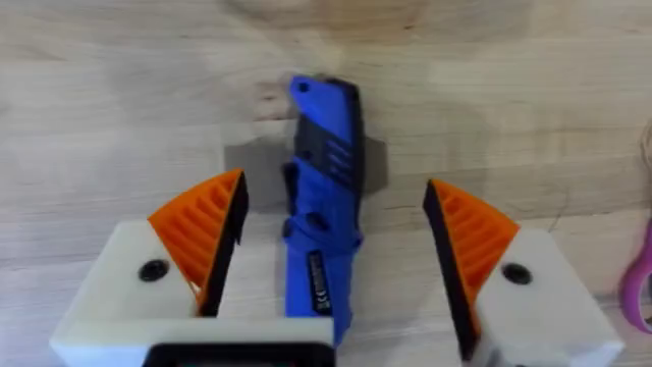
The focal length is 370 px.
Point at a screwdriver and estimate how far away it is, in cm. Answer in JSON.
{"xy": [325, 224], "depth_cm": 24.6}
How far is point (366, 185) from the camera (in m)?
0.284
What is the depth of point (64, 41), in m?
0.244
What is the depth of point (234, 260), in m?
0.286
